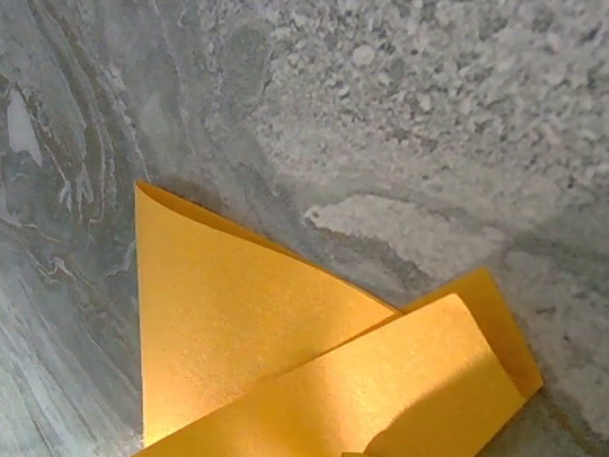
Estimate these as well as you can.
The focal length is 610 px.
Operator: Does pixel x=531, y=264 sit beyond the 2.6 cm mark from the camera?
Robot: yes
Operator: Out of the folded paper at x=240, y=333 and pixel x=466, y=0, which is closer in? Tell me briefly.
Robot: Closer: pixel x=466, y=0
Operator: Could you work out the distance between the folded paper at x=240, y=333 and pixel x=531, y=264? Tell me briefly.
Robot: About 5.5 cm.
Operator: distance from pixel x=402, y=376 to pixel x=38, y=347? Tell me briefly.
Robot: My estimate is 15.4 cm.
